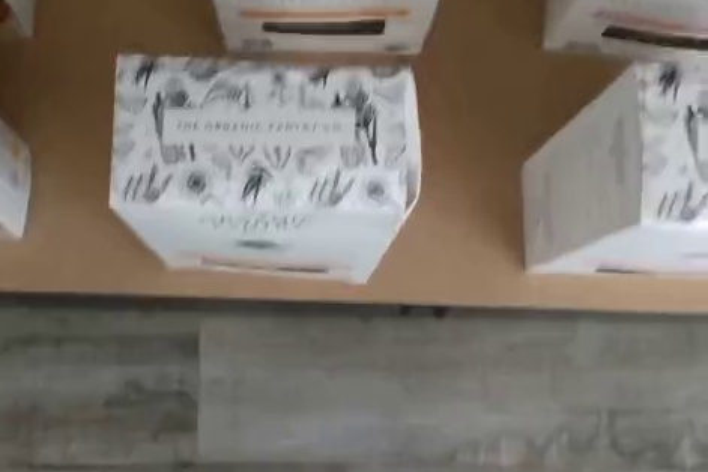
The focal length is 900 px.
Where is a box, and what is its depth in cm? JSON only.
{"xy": [253, 166], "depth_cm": 35.7}
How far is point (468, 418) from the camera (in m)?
0.584
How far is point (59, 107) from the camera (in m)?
0.560
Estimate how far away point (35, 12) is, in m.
0.573
